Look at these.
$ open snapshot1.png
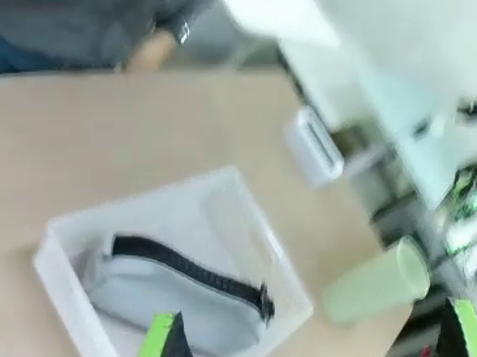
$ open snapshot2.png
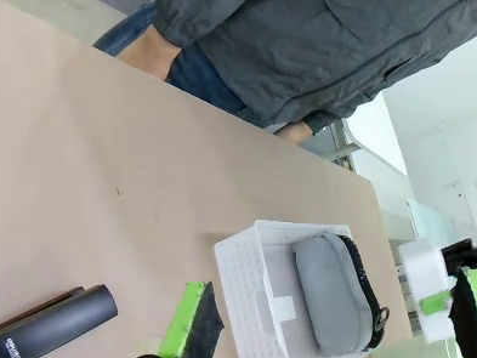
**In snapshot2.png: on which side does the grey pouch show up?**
right

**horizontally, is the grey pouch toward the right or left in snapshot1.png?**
left

